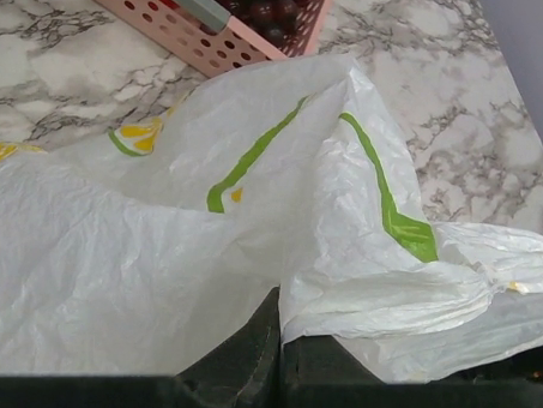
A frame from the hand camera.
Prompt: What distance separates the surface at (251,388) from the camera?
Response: 7.4 centimeters

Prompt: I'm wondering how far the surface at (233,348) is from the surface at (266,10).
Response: 34.0 centimeters

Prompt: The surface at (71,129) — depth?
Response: 34.9 centimeters

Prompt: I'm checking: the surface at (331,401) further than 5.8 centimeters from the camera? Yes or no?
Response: No

